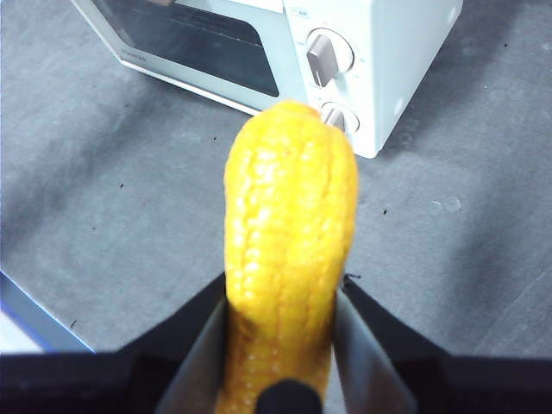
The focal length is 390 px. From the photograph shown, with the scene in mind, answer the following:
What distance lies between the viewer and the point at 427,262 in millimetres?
348

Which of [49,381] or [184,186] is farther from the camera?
[184,186]

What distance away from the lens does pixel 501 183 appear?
1.192ft

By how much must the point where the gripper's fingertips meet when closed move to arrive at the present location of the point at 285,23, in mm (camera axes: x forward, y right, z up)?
(139, 2, 153)

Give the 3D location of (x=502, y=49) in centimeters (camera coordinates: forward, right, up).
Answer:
(42.4, 23.9, 17.0)

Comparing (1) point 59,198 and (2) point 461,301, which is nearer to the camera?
(2) point 461,301

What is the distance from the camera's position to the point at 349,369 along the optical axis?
0.102 m

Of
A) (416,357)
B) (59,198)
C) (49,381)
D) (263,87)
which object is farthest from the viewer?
(59,198)

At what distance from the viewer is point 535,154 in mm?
368

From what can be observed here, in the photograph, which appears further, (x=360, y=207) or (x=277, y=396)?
(x=360, y=207)

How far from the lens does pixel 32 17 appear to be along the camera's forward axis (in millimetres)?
652

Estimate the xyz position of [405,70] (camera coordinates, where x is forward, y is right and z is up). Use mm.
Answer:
(328, 103, 114)

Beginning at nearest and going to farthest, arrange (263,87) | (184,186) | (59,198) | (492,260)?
(492,260) < (263,87) < (184,186) < (59,198)

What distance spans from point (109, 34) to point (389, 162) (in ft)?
1.143

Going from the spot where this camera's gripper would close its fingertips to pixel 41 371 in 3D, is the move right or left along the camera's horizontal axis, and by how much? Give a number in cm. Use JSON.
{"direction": "left", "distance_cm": 3.3}

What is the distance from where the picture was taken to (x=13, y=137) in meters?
0.533

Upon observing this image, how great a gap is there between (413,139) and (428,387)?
37.0 cm

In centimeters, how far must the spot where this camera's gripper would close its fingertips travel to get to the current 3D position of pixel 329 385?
22.7

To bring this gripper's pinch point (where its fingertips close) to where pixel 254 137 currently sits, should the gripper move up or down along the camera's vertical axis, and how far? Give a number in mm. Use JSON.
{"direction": "up", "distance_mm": 43}

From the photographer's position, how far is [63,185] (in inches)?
18.78

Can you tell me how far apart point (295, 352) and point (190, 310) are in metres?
0.030

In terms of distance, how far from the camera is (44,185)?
1.589ft

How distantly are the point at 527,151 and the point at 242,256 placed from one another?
14.51 inches

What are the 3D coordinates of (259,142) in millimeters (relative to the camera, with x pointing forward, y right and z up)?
(99, -6, 16)

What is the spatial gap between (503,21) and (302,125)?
458 mm

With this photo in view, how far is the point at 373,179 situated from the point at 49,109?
0.454 meters

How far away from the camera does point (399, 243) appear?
0.361m
